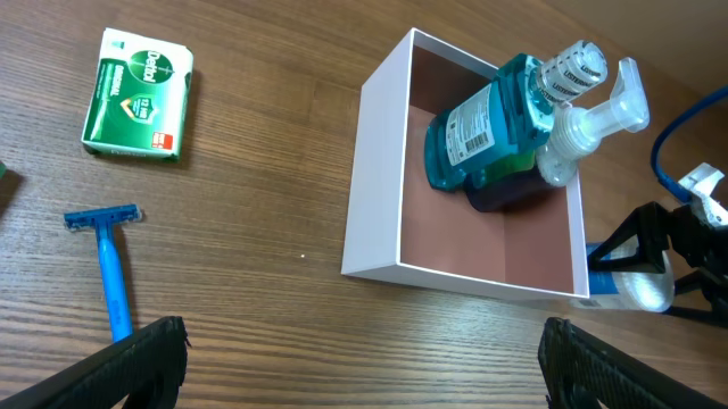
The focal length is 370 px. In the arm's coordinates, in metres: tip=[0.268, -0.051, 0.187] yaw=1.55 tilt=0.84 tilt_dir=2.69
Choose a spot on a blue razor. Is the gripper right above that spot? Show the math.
Blue razor: pixel (99, 219)
Where the gripper would land: (245, 320)
Gap right in the picture ~ -0.099 m
Gap up in the picture ~ 0.061 m
Picture right, in the arm's axes = (cos(yaw), sin(yaw)) = (cos(1.55), sin(1.55)) = (0.021, 1.000)
Picture up, in the arm's axes = (-sin(yaw), cos(yaw)) = (-1.000, 0.021)
Move = gap right * picture right + gap up * picture up = -0.099 * (0.021, 1.000) + 0.061 * (-1.000, 0.021) = (-0.063, -0.098) m
New position = tip + move = (0.268, -0.051) + (-0.063, -0.098) = (0.205, -0.149) m
Distance to move = sqrt((-0.063)**2 + (-0.098)**2) = 0.117 m
Lined up (within 0.02 m)? 0.117 >= 0.02, so no
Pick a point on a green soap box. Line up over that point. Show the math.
Green soap box: pixel (134, 118)
Where the gripper would land: (245, 320)
Gap right in the picture ~ -0.089 m
Gap up in the picture ~ 0.129 m
Picture right, in the arm's axes = (cos(yaw), sin(yaw)) = (cos(1.55), sin(1.55)) = (0.021, 1.000)
Picture up, in the arm's axes = (-sin(yaw), cos(yaw)) = (-1.000, 0.021)
Move = gap right * picture right + gap up * picture up = -0.089 * (0.021, 1.000) + 0.129 * (-1.000, 0.021) = (-0.131, -0.086) m
New position = tip + move = (0.268, -0.051) + (-0.131, -0.086) = (0.137, -0.137) m
Distance to move = sqrt((-0.131)**2 + (-0.086)**2) = 0.157 m
Lined up to begin with (within 0.02 m)? 0.157 >= 0.02, so no
